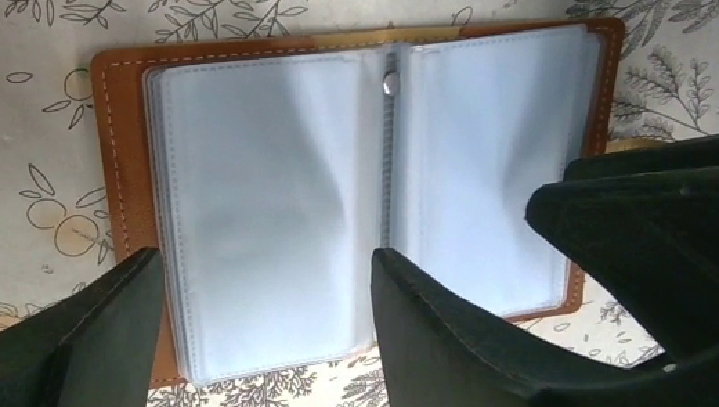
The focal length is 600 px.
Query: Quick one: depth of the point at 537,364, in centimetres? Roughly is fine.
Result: 8 cm
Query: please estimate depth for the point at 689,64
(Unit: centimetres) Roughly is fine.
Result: 21 cm
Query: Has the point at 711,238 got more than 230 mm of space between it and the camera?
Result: No
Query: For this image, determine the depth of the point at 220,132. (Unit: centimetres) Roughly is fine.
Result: 15 cm
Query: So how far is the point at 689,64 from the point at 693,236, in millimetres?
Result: 87 mm
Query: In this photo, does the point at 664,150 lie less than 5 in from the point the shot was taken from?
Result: No
